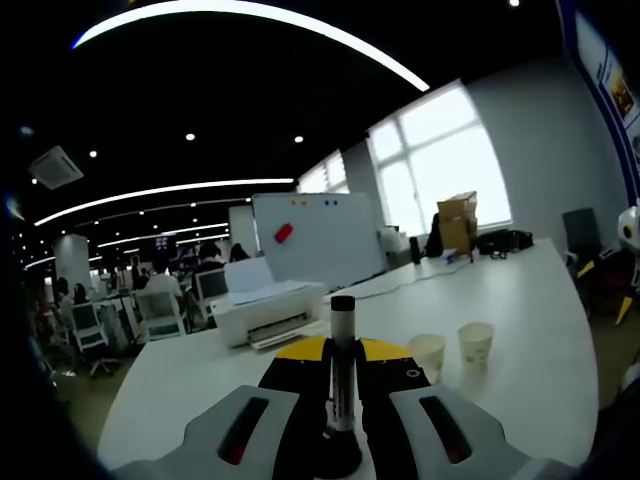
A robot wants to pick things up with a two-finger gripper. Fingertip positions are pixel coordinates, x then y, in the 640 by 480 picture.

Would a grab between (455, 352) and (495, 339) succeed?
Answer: Yes

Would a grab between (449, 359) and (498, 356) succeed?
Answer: No

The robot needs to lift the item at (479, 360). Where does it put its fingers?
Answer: [[453, 346], [497, 342]]

